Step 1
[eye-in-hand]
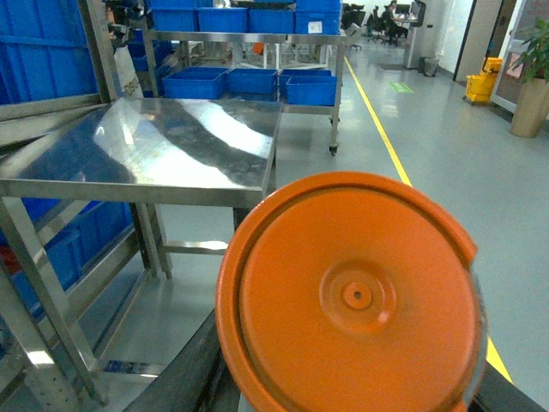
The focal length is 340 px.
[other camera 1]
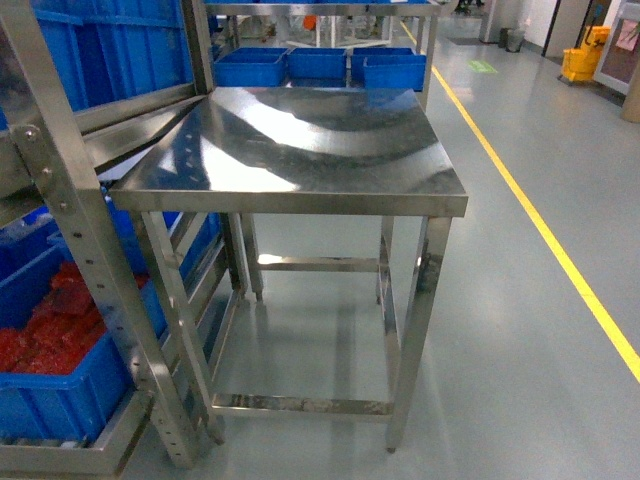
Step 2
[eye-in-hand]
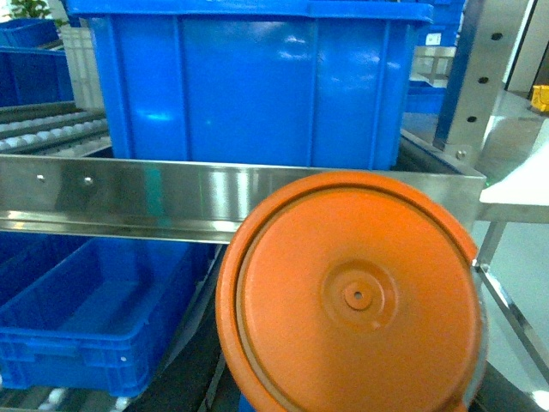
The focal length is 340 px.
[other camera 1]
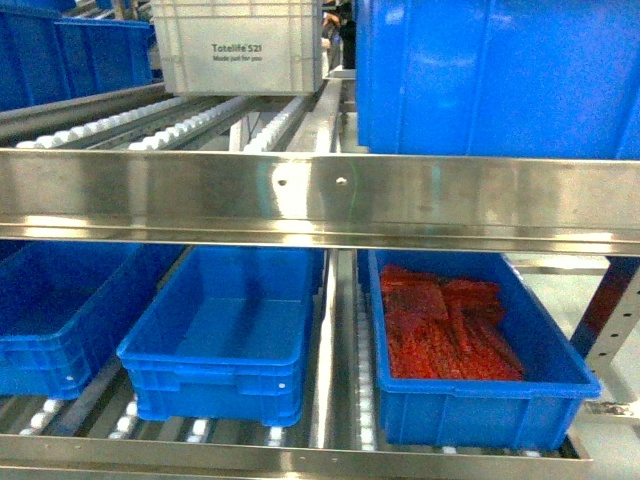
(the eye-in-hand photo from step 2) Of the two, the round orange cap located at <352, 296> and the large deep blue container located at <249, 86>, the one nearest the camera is the round orange cap.
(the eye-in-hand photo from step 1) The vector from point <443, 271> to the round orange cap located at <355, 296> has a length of 1.7 centimeters.
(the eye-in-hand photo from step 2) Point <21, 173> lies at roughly 36.2 centimeters from the camera.
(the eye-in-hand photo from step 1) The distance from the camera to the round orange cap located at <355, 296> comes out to 6.6 centimeters.
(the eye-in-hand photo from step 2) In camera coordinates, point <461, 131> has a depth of 46.7 centimeters.
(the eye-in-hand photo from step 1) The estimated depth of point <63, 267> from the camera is 102.4 centimeters.
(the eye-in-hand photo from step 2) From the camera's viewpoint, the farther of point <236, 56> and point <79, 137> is point <79, 137>.
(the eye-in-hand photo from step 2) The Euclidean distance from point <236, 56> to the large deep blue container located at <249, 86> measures 3.0 centimeters.
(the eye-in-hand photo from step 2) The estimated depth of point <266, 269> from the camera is 6.6 centimeters.
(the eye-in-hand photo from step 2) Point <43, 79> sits 107.7 centimeters from the camera.
